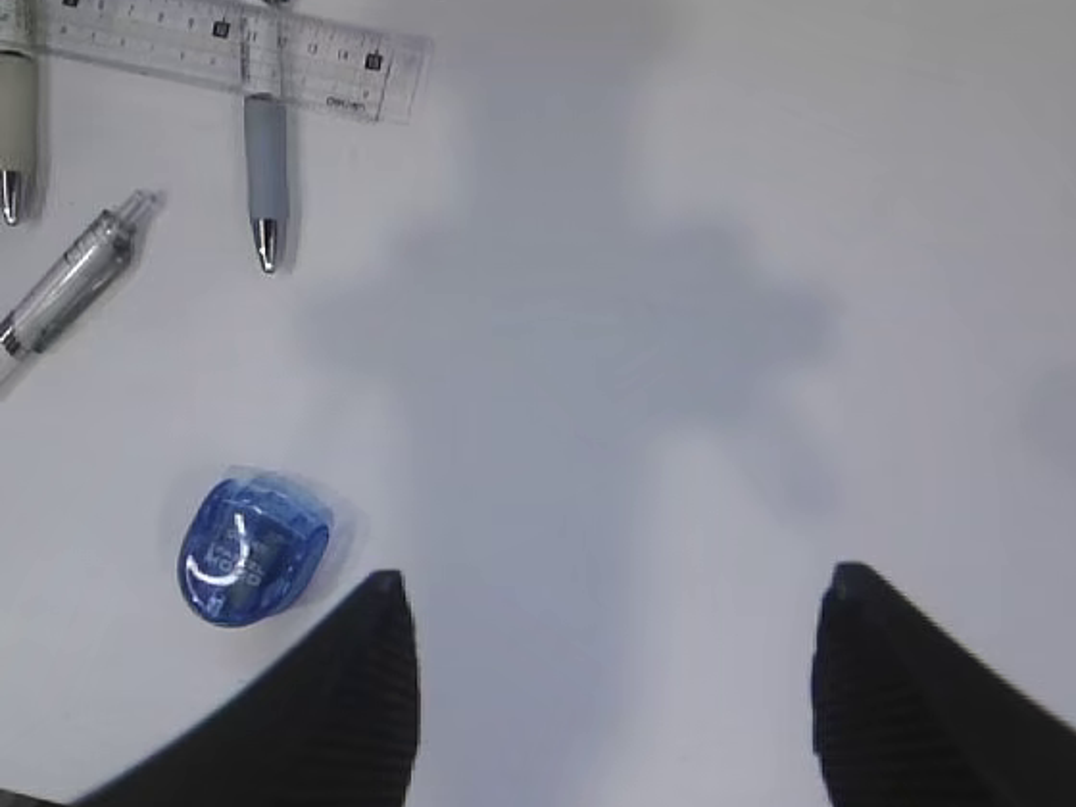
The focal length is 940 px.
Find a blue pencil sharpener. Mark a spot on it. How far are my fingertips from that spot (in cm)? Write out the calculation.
Where the fingertips would meet: at (609, 593), depth ≈ 12.1 cm
Blue pencil sharpener: at (258, 537), depth ≈ 28.1 cm
Ahead = object depth − fingertip depth = 28.1 − 12.1 = 16.0 cm
Right of the fingertips ≈ -10.6 cm
Down from the fingertips ≈ 1.6 cm
Distance = √(ahead² + right² + down²) = √(16.0² + (-10.6)² + 1.6²) = 19.3 cm
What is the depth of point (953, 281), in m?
0.30
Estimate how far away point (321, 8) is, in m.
0.31
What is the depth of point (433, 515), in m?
0.30
